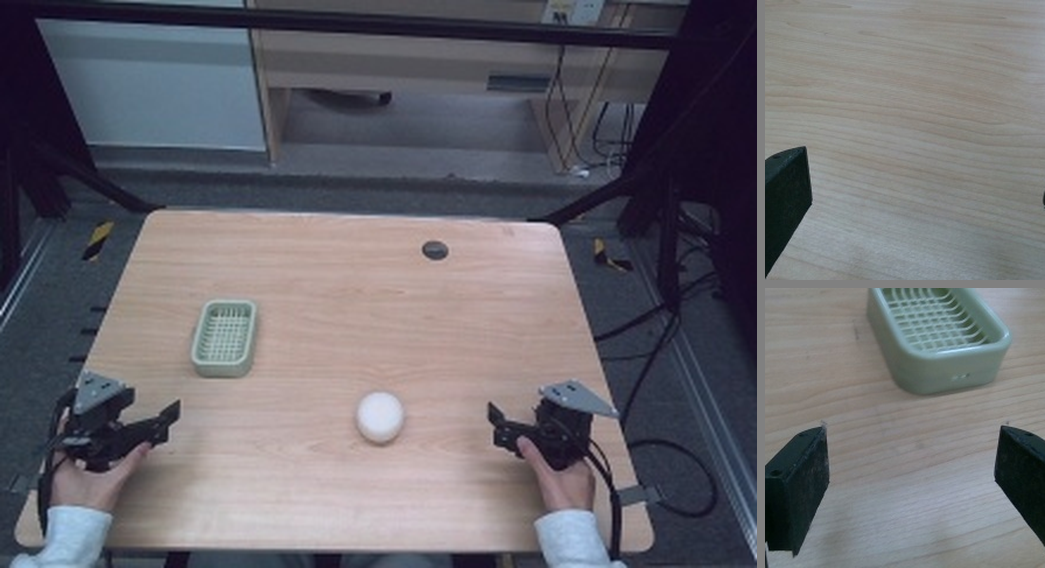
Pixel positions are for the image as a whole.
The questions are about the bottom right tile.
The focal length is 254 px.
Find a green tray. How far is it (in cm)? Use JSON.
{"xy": [939, 337], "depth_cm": 19.7}
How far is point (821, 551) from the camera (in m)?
0.123
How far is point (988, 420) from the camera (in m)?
0.178
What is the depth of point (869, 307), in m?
0.221
